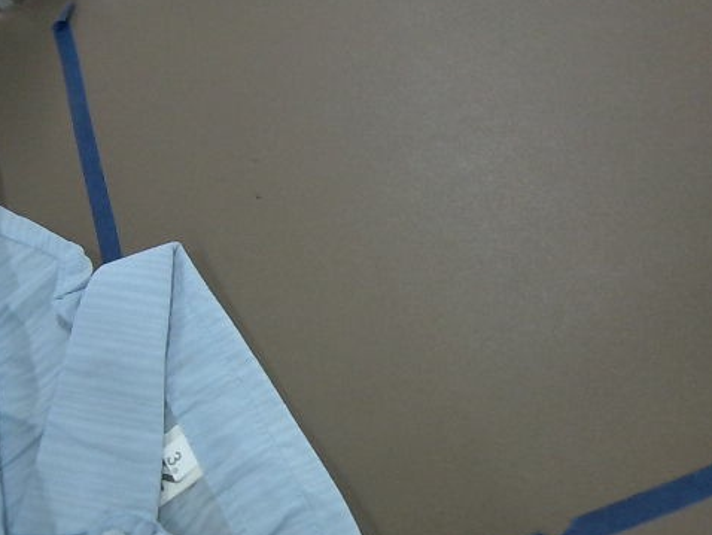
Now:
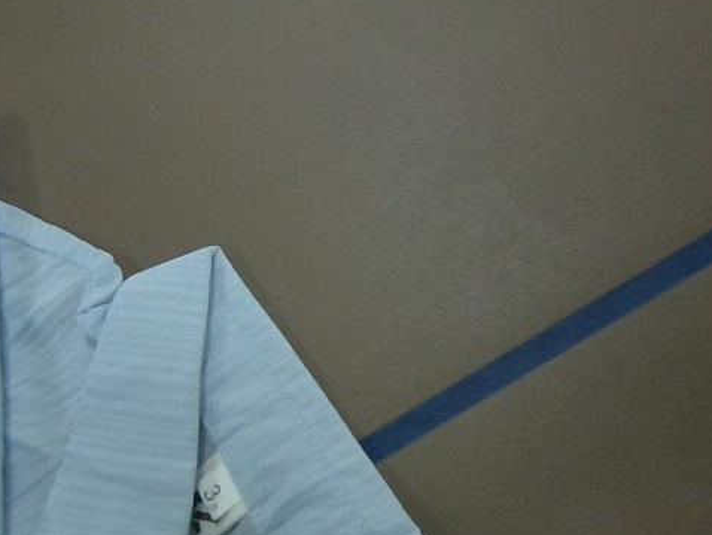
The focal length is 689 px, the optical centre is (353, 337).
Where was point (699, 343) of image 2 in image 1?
out of view
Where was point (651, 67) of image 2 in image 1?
out of view
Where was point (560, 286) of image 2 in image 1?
out of view
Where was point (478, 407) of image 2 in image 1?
out of view
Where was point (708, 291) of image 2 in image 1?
out of view
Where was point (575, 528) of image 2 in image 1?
out of view
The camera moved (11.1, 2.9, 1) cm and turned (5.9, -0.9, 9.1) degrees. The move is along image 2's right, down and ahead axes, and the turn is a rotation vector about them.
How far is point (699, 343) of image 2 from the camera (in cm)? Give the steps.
Same point in image 1: out of view, so can't triangulate
Depth ~ 21.1 cm
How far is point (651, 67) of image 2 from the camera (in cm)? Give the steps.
Same point in image 1: out of view, so can't triangulate
Depth ~ 26.2 cm
